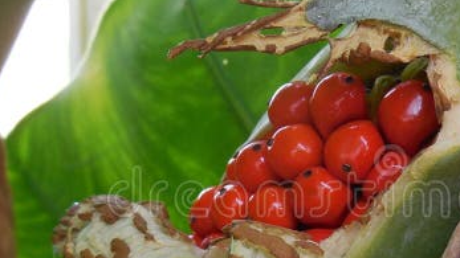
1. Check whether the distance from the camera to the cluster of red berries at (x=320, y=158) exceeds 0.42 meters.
No.
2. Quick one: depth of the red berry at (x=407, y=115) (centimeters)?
26.4 centimeters.
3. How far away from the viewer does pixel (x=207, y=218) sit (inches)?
11.0 inches.
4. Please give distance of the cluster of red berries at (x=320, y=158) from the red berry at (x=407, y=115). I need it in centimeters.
1.5 centimeters.
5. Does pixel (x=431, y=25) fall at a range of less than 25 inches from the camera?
Yes.
